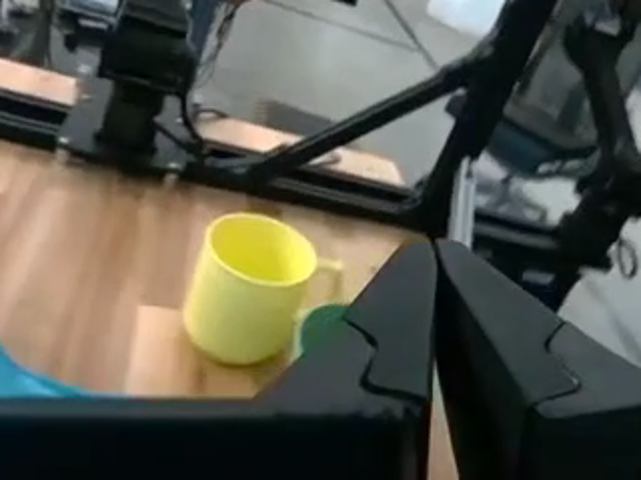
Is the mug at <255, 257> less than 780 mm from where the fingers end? Yes.
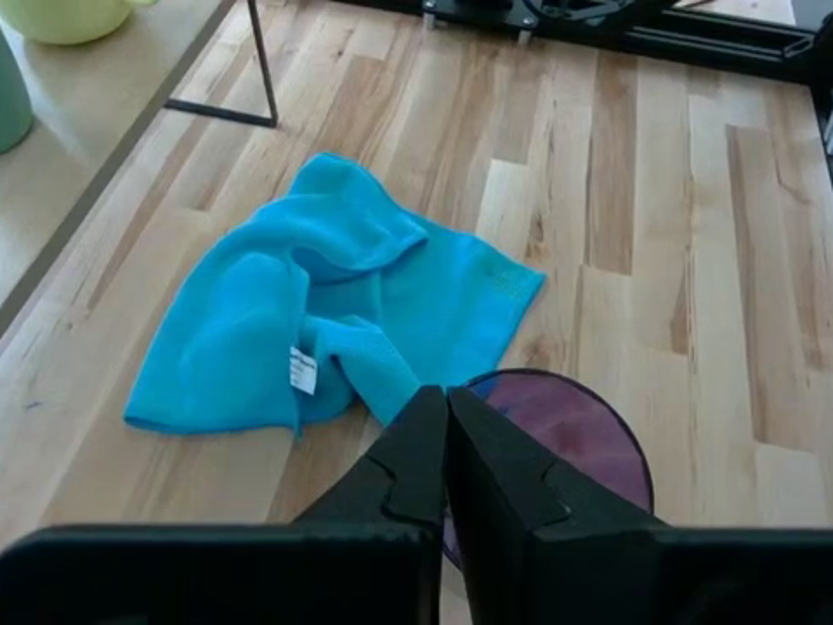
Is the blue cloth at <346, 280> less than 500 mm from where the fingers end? Yes.
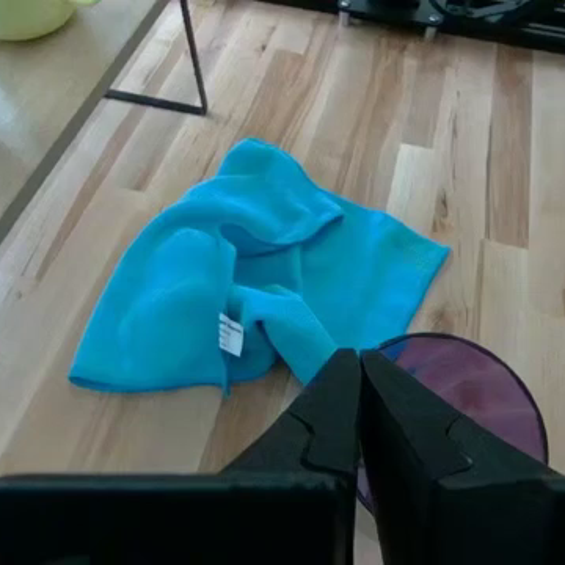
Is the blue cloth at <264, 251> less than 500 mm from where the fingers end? Yes.
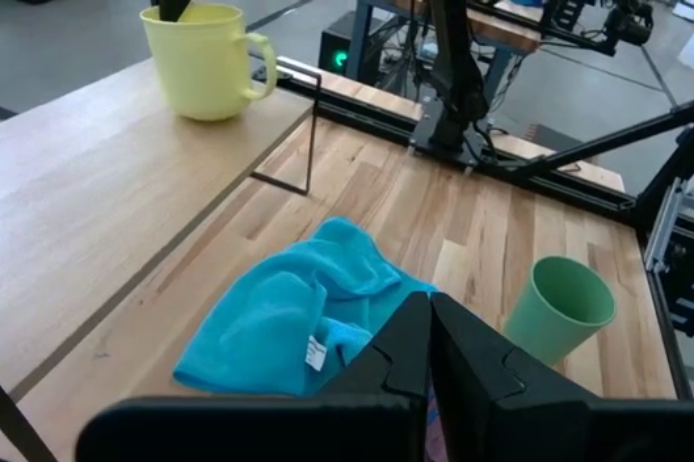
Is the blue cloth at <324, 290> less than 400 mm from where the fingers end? Yes.
